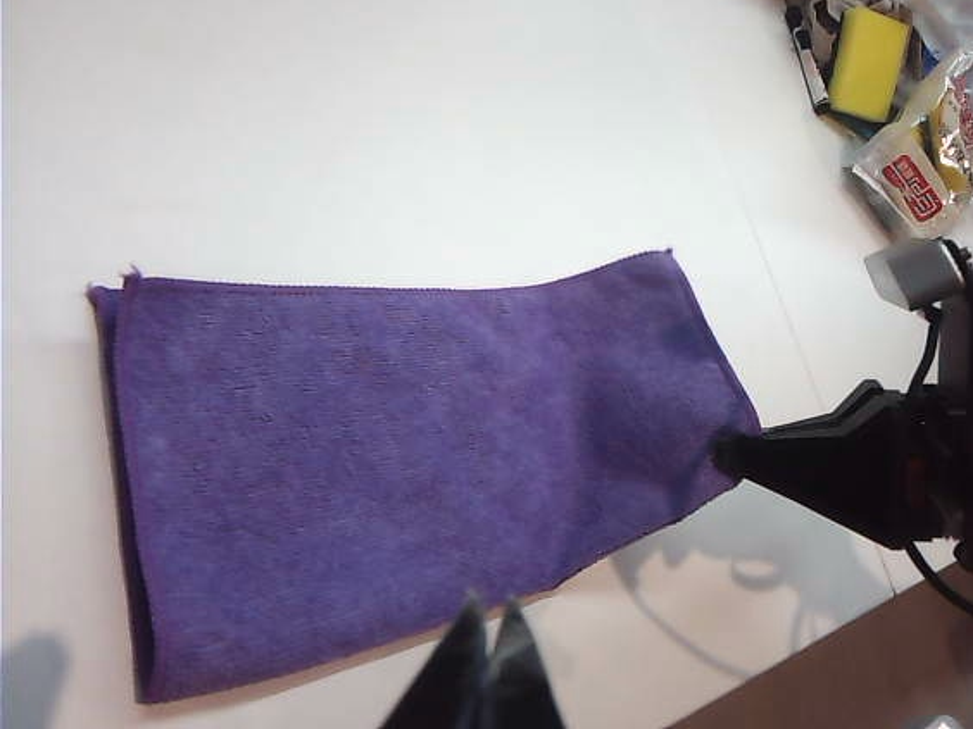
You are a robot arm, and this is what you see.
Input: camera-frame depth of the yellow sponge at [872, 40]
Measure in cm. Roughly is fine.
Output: 82 cm
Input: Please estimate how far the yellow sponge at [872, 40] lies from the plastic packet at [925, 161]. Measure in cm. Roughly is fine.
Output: 15 cm
